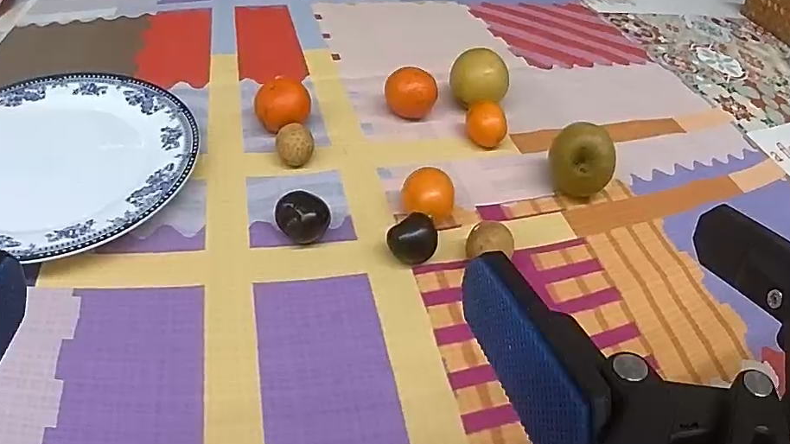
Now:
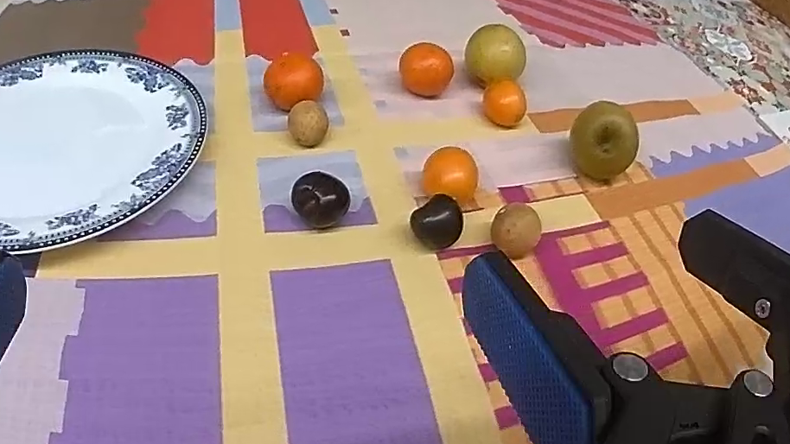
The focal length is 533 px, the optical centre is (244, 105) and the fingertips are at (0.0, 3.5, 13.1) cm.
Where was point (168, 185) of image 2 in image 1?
[160, 201]
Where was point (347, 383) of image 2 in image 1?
[323, 388]
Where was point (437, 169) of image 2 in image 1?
[416, 188]
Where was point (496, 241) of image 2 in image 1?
[470, 257]
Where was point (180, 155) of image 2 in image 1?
[172, 173]
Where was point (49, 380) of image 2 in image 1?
[45, 381]
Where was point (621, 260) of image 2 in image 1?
[594, 275]
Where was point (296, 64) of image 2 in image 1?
[284, 87]
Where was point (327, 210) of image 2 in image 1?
[308, 227]
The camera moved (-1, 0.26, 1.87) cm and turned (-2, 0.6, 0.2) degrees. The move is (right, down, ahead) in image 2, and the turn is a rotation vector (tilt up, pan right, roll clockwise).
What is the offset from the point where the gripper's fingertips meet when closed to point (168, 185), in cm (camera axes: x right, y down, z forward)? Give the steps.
Match in image 1: (160, 201)
Lens distortion: small
Without the rotation = (160, 201) rotated by (2, -0.6, -0.2) degrees = (155, 182)
Parallax in x = 155 - 168 = -13 px
Pixels from centre = 155 - 244 = -89 px
Depth = (focal length × move right - pixels from centre × move ahead) / parallax = (533 × (-1) - (-89) × 1.87) / (-13) = (-533 - (-166.43)) / (-13) = -366.57 / (-13) = 28.2 cm
Right of the camera = (x - centre x) × depth / focal length = (168 - 244) × 28.2 / 533 = -4.0 cm
Down from the camera = (y - centre y) × depth / focal length = (185 - 105) × 28.2 / 533 = 4.2 cm
From the fingertips = (right, down, depth) - fingertips = (-4.0, 4.2, 28.2) - (0.0, 3.5, 13.1) = (-4.0, 0.7, 15.1) cm
Would the fingertips close on that exact spot? no
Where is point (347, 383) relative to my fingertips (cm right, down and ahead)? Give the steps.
Match in image 1: (323, 388)
Lens distortion: too large to triangulate
Depth ≈ 19.7 cm
Right of the camera ≈ 4.3 cm
Down from the camera ≈ 11.6 cm
From the fingertips = (right, down, depth) - fingertips = (4.3, 11.6, 19.7) - (0.0, 3.5, 13.1) = (4.3, 8.1, 6.6) cm
Would the fingertips close on that exact spot? no
